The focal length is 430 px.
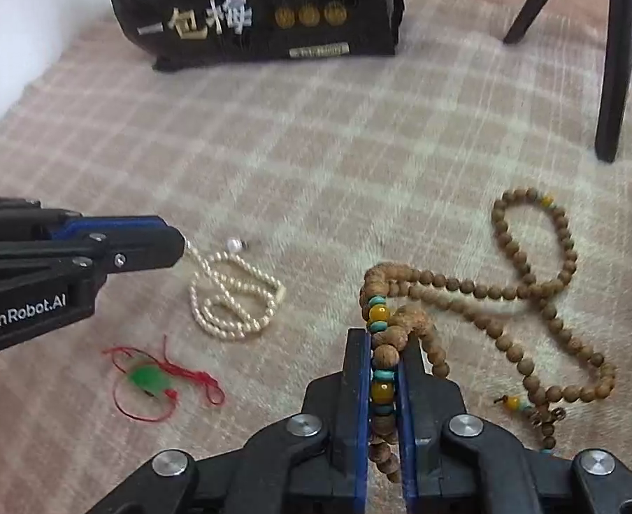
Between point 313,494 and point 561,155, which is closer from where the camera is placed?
point 313,494

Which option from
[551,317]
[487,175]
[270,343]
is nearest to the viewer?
[551,317]

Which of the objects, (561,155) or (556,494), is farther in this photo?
(561,155)

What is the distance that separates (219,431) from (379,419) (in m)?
0.098

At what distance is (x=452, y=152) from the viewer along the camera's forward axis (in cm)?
23.0

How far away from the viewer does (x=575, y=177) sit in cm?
20.4

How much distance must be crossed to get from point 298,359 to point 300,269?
0.151 feet

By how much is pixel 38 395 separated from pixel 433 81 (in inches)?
12.68

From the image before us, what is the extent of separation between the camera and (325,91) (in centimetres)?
28.2

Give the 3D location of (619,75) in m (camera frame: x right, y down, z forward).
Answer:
(0.171, -0.103, 0.185)

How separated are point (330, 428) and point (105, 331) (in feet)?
0.603

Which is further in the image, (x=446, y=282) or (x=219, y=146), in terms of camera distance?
(x=219, y=146)

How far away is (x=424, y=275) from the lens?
0.617 ft

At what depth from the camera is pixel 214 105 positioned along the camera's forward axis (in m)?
0.300

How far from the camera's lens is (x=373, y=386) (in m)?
0.104

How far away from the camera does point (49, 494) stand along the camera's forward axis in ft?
0.573

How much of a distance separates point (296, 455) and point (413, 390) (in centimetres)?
3.2

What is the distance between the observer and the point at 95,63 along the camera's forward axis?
39.8 cm

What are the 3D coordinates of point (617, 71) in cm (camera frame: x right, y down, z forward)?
(17.0, -10.5, 18.4)

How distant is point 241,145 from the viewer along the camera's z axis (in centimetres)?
26.8

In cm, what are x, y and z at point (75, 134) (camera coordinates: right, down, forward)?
(-21.5, -10.2, 32.6)

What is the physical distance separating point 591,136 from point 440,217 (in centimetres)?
11.9

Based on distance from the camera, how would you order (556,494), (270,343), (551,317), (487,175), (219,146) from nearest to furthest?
(556,494), (551,317), (270,343), (487,175), (219,146)
